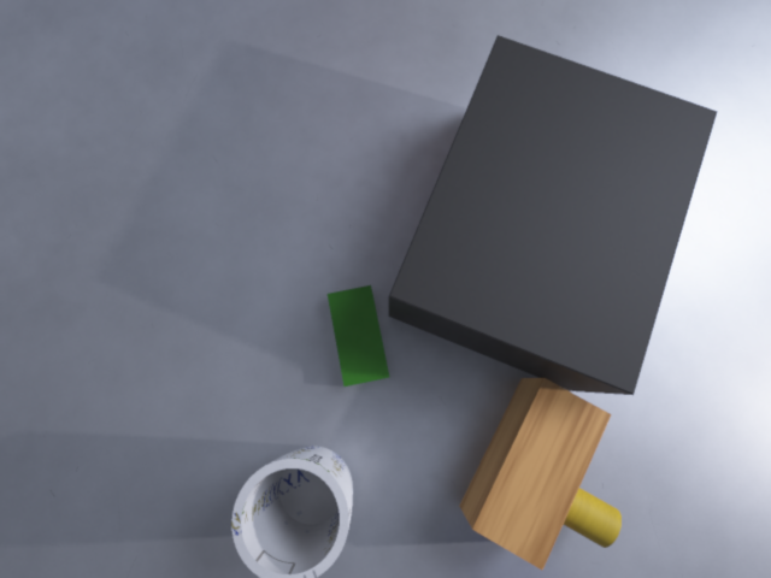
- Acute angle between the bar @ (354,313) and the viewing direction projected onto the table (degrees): 10
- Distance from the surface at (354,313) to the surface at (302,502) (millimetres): 127
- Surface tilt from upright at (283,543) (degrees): 3
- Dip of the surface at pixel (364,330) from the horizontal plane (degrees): 0
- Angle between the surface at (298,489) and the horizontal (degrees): 0
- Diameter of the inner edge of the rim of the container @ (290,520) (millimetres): 50
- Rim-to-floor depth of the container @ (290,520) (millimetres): 68
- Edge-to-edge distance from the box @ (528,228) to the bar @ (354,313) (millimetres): 7
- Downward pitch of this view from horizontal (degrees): 79
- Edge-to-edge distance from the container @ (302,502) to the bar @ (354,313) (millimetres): 41
